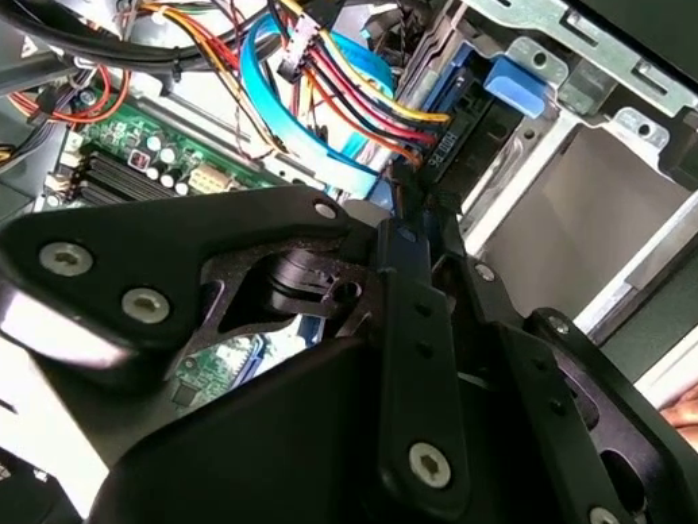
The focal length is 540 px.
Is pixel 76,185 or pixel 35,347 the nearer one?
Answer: Pixel 35,347 sits closer.
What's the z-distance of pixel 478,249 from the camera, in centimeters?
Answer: The depth is 17.1 centimetres.
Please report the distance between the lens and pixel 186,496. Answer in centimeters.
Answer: The depth is 5.8 centimetres.
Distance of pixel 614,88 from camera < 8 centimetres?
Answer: no
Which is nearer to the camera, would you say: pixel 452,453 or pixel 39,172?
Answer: Pixel 452,453.
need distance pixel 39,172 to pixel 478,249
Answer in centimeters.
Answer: About 29.6 centimetres apart.
